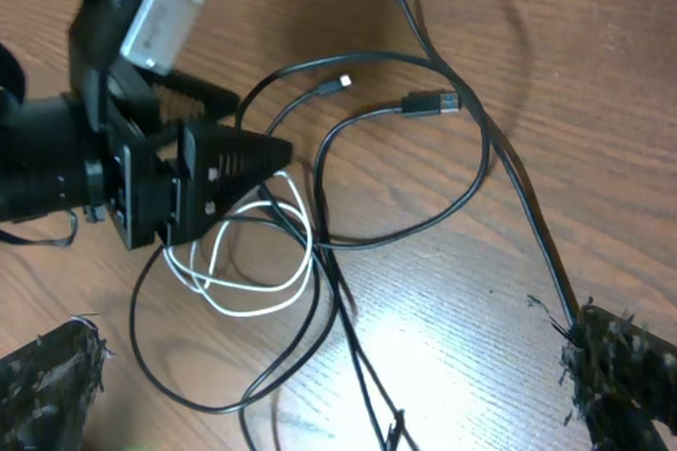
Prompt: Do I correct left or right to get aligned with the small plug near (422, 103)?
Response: right

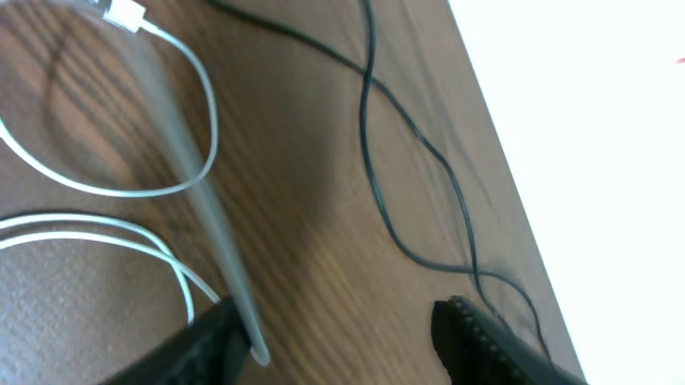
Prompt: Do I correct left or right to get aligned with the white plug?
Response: left

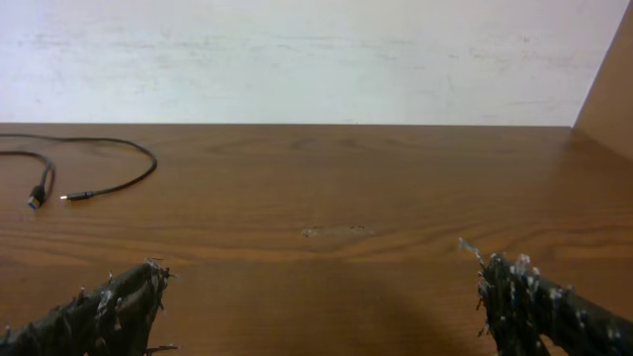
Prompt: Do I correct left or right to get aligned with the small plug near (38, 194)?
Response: left

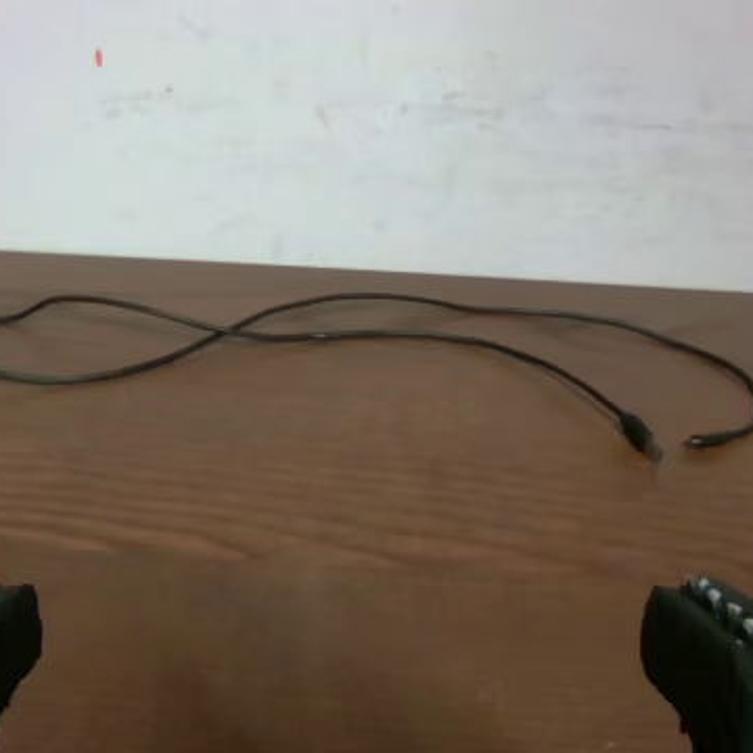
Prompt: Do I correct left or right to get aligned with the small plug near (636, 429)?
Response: right

